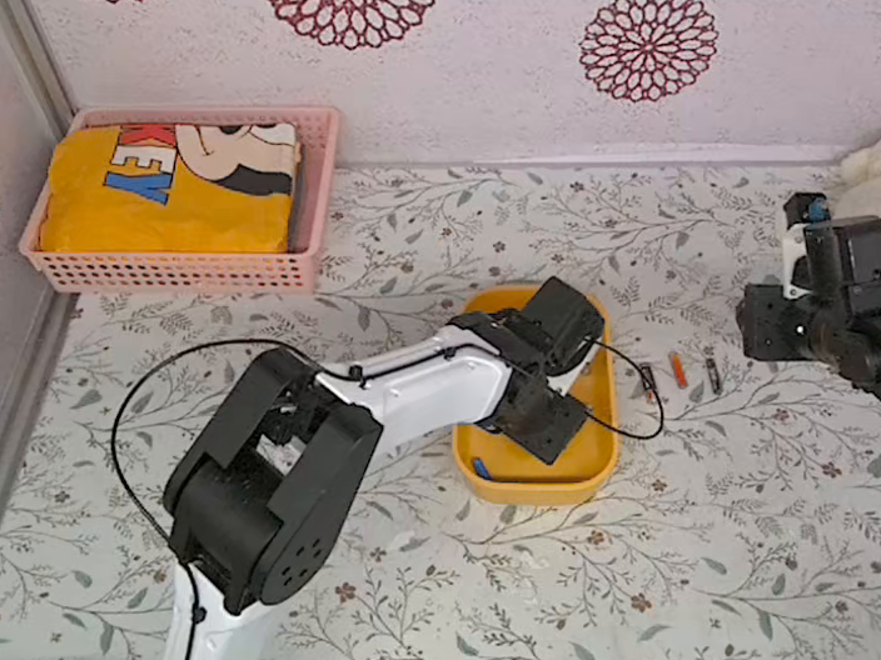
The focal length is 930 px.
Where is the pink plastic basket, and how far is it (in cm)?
(132, 198), 109.7 cm
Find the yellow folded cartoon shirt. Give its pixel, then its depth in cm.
(229, 186), 112.4 cm
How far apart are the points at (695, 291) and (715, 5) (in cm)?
34.3
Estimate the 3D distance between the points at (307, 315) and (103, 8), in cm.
43.2
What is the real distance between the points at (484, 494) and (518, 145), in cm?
50.9
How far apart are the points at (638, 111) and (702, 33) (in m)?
0.14
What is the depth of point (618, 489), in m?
0.95
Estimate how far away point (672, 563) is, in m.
0.90
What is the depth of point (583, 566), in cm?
90.0
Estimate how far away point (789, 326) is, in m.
0.79
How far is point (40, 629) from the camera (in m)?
0.87
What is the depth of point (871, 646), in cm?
85.4
